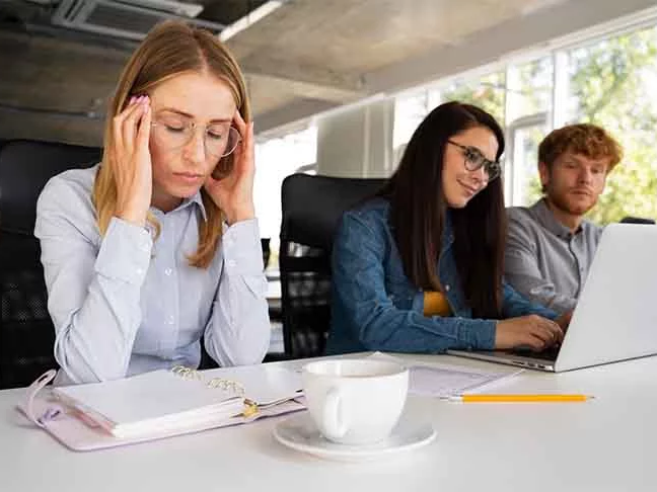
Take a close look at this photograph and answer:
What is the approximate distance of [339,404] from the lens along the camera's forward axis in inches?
23.2

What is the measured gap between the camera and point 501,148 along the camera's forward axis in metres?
1.78

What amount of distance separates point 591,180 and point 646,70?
3.49 meters

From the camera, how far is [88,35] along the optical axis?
5544mm

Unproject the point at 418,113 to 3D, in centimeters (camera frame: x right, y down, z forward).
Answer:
(91, -134, 703)

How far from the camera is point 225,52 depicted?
3.96 ft

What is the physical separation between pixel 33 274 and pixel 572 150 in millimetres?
1660

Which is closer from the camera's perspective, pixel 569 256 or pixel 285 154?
pixel 569 256

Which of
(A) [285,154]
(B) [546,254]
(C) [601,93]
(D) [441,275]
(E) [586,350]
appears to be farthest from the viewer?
(A) [285,154]

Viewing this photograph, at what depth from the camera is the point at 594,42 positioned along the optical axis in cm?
535

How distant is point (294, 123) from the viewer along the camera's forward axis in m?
7.91

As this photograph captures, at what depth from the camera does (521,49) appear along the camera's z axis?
5767 mm

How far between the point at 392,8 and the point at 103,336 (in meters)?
5.36

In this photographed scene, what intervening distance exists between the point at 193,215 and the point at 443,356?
526 mm

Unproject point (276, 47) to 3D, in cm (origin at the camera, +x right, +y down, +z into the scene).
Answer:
(-50, -191, 664)

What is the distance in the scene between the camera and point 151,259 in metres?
1.19

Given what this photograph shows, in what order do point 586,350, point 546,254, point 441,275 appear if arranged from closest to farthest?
point 586,350
point 441,275
point 546,254

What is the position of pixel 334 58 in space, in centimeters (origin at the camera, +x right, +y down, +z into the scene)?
(6, -190, 700)

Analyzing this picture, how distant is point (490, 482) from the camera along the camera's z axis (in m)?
0.57

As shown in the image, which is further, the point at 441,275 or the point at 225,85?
the point at 441,275

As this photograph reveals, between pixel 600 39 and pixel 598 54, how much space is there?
8.8 inches

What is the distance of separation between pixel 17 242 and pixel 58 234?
34cm

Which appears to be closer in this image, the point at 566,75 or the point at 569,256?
the point at 569,256
